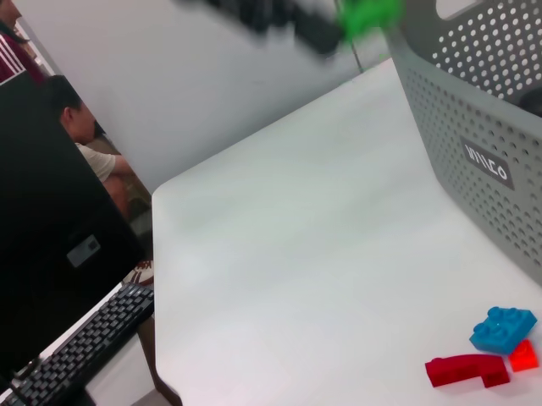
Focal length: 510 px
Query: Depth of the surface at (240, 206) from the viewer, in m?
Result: 0.63 metres
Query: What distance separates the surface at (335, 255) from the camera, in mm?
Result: 477 millimetres
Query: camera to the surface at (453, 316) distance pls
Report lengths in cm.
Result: 37 centimetres
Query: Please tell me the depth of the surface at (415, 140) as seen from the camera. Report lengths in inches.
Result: 22 inches
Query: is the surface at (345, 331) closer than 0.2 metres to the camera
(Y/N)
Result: N
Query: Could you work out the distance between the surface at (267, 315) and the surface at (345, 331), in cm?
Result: 8 centimetres
